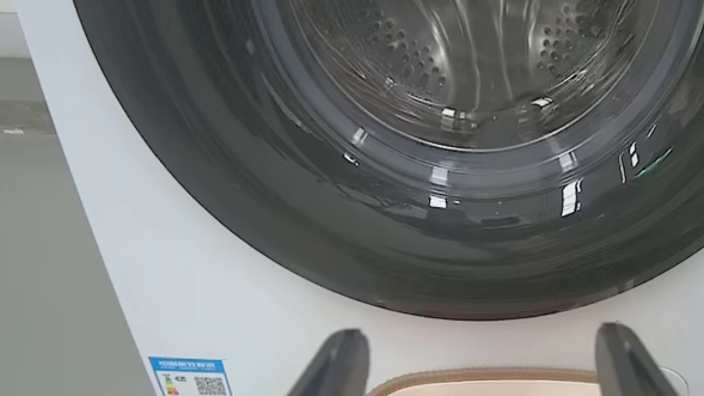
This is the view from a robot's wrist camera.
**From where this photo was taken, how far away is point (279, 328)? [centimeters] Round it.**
About 55cm.

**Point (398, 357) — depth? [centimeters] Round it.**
About 58cm.

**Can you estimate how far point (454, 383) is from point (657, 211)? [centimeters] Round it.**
About 25cm.

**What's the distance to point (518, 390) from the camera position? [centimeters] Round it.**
About 53cm.

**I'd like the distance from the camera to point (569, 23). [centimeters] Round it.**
About 42cm.

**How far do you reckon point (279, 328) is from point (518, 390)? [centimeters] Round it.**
About 23cm.

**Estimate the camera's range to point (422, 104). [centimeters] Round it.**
About 46cm.

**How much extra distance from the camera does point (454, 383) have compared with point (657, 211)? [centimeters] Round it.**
About 11cm.

